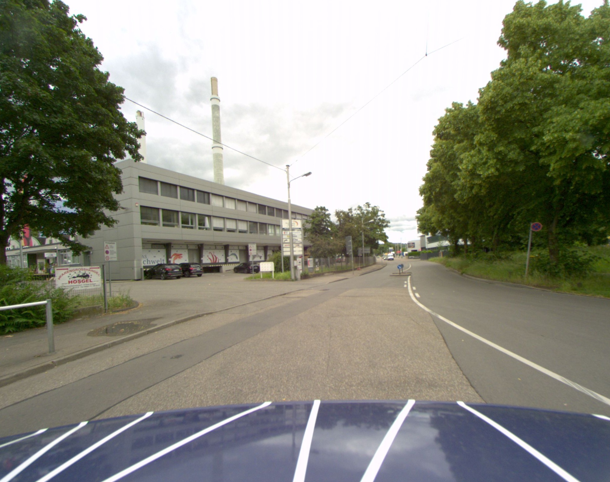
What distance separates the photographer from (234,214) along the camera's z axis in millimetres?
42442

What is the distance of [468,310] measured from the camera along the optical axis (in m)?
7.83

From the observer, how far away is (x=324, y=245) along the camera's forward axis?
33.6 meters

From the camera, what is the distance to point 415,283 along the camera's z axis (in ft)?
58.9

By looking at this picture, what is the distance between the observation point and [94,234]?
10.6 meters

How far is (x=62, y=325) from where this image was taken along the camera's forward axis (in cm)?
795

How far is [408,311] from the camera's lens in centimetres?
801

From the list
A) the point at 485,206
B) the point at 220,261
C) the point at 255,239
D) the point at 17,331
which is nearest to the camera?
the point at 17,331

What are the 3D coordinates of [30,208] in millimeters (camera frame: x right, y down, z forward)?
(-10284, -1191, 11123)

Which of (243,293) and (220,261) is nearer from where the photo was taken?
(243,293)

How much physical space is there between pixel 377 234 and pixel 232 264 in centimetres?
3273

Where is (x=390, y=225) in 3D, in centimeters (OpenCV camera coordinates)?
(2090, -359, 6746)

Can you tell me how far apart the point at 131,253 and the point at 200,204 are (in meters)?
10.5

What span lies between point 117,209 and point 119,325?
460cm

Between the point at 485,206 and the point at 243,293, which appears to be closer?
the point at 243,293

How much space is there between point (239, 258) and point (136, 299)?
102ft

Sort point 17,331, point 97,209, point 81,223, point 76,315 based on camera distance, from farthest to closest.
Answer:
point 81,223 → point 97,209 → point 76,315 → point 17,331

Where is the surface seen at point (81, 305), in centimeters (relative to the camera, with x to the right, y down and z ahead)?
(-785, 230, 1010)

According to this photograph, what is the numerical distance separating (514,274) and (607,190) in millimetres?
5226

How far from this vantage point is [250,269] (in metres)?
37.2

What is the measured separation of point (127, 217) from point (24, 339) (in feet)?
86.1

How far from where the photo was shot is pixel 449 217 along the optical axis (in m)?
27.9

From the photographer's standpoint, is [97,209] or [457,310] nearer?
[457,310]
